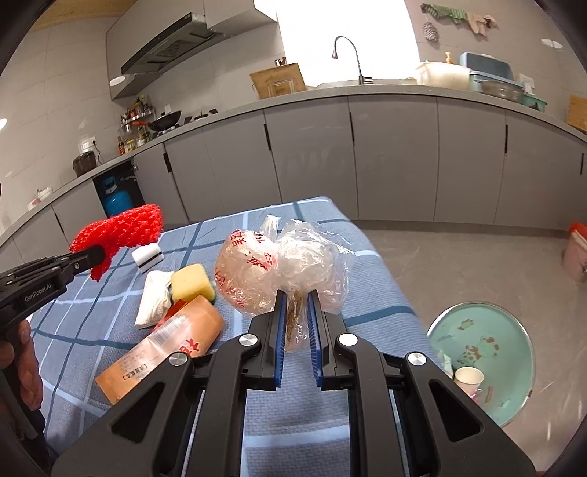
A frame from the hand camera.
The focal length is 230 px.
Depth-wise, of point (440, 250) and point (217, 324), the nearer is point (217, 324).
Depth-wise, of point (172, 178) and point (361, 85), the nearer is point (361, 85).
Measured from the camera, point (454, 221) is 1004 mm away.
Measured point to point, point (217, 324) and point (454, 221) are 1250 mm apart.
In camera coordinates, point (467, 208) has a depth of 936 mm.
The depth of point (344, 103) is 878 mm.
